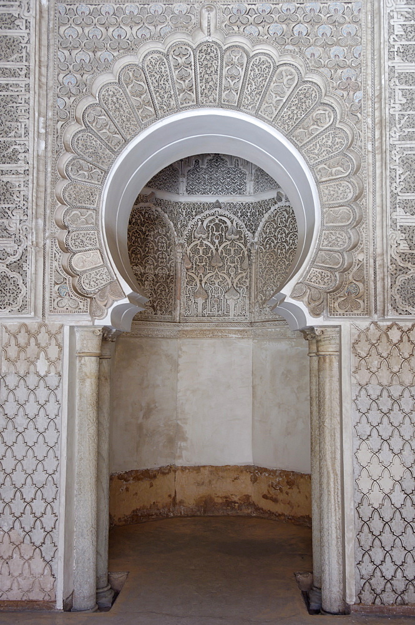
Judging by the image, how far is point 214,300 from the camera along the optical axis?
660 cm

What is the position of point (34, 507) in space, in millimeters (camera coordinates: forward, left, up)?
(3863, 1198, -1351)

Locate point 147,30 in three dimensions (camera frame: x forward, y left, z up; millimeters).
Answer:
(4070, 437, 2057)

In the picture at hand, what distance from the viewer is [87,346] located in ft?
13.2

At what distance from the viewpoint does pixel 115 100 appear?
406cm

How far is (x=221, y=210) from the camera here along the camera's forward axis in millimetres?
6629

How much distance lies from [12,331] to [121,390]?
7.31 feet

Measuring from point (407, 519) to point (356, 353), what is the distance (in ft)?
3.87

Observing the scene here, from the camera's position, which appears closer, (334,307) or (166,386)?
(334,307)

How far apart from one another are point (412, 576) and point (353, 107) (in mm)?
3310

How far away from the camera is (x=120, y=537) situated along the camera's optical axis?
554 centimetres

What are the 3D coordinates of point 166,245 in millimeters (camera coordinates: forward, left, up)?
(6500, 480, 775)

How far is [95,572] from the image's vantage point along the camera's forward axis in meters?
3.94

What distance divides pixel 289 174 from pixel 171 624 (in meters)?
3.34

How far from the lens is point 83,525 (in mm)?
3926

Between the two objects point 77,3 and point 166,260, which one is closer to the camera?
point 77,3

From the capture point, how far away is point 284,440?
611 centimetres

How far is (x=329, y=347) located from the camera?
158 inches

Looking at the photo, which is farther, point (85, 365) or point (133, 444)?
point (133, 444)

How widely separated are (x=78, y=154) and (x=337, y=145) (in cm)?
188

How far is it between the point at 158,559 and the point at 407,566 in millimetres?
2163
